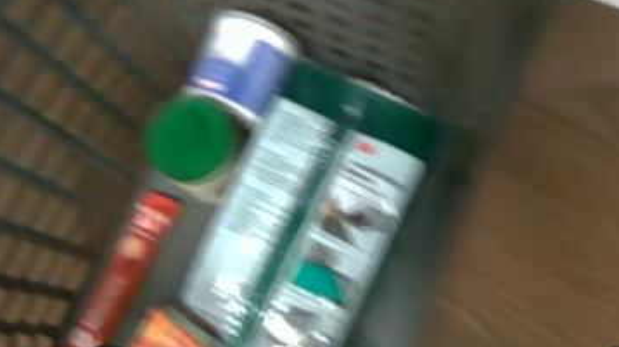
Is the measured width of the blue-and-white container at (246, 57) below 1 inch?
No
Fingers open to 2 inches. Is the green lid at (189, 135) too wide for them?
Yes
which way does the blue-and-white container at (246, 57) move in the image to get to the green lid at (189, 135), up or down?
down
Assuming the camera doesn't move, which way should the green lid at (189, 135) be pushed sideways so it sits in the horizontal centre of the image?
right
